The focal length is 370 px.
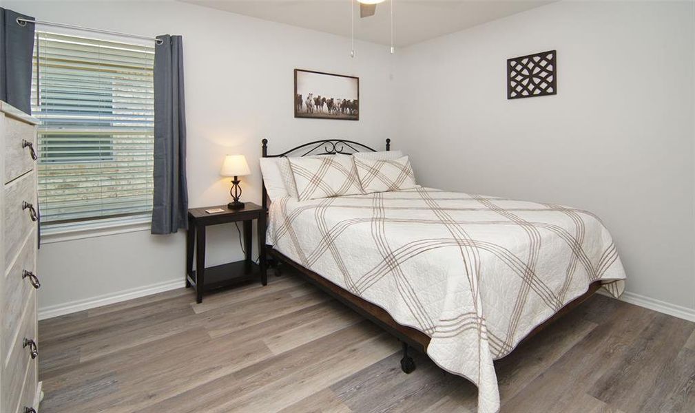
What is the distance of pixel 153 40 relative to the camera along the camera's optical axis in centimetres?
285

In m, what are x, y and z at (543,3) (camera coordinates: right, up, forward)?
(1.69, 1.74, 3.14)

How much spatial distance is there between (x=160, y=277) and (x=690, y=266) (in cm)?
407

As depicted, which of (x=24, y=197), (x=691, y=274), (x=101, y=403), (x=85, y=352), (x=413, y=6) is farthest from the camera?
(x=413, y=6)

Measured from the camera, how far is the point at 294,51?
3.68m

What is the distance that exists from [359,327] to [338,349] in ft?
0.99

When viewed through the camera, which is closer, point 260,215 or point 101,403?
point 101,403

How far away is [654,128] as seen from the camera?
2658mm

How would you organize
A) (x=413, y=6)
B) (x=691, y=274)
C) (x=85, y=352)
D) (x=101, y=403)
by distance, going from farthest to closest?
1. (x=413, y=6)
2. (x=691, y=274)
3. (x=85, y=352)
4. (x=101, y=403)

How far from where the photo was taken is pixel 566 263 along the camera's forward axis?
7.00 ft

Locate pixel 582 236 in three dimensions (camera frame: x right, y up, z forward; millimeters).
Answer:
(1465, -187, 2283)

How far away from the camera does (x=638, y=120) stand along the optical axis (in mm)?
2730

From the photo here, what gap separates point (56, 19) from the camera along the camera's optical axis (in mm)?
2525

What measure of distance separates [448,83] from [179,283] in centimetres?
339

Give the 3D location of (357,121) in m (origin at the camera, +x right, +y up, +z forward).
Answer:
(0.11, 0.99, 4.26)

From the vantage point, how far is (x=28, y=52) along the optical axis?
7.73 ft

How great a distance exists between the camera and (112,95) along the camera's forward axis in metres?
2.76

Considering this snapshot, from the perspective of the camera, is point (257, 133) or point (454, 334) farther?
point (257, 133)

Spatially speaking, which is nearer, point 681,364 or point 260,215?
point 681,364

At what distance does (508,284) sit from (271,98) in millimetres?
2766

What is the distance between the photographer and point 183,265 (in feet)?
10.5

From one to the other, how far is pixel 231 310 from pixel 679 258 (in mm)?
3289

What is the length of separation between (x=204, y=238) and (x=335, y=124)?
1967 mm
